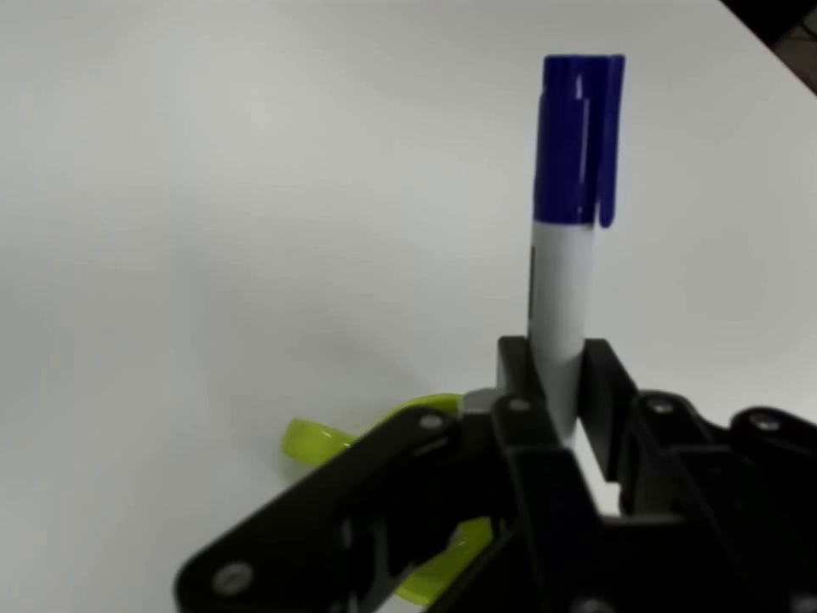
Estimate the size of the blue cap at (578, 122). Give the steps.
Physical span ≈ 3.6 cm
Endpoints: (572, 223), (583, 55)
Span in the image = √((583 - 572)² + (223 - 55)²) = 168 px
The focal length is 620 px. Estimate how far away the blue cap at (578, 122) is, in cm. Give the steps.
Distance = focal length × physical span / span in the image = 620 × 3.6 / 168 = 13.3 cm
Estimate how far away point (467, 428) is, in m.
0.13
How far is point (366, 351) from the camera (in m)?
0.36
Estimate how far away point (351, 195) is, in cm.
37.9
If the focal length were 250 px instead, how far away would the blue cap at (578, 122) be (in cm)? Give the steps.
Distance = focal length × physical span / span in the image = 250 × 3.6 / 168 = 5.4 cm
